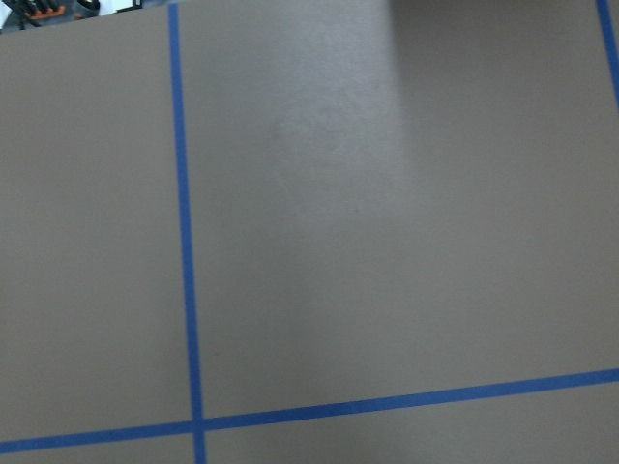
Question: Tell me how far into the scene the spot at (489, 165) sits, measured from the camera.
[A] 21.7 centimeters [B] 11.8 centimeters [C] 39.8 centimeters
Answer: C

Question: From the camera's point of view, is the spot at (544, 176) more than 100 centimeters away?
[A] Yes [B] No
Answer: B

Question: Estimate the real-world distance between the spot at (271, 210) and the spot at (465, 361).
[A] 13.1 centimeters [B] 21.1 centimeters
Answer: B

Question: How far apart are the spot at (425, 20) and the spot at (544, 176) in real space, point to point?
[A] 18.2 centimeters [B] 11.3 centimeters [C] 7.0 centimeters
Answer: A

Question: How far is it from the spot at (489, 165) over to the spot at (484, 296)?
[A] 5.7 centimeters [B] 2.8 centimeters [C] 11.5 centimeters [D] 23.4 centimeters
Answer: C

Question: Could you estimate how far the spot at (425, 20) is from the camera?
[A] 11.0 centimeters [B] 21.6 centimeters [C] 42.4 centimeters
Answer: C

Question: Where along the depth axis is the spot at (271, 210), counting from the camera?
[A] 18.9 centimeters [B] 8.8 centimeters [C] 40.4 centimeters
Answer: C

Question: Estimate depth: the spot at (465, 361).
[A] 21.1 centimeters [B] 11.9 centimeters [C] 6.7 centimeters [D] 37.4 centimeters
Answer: D

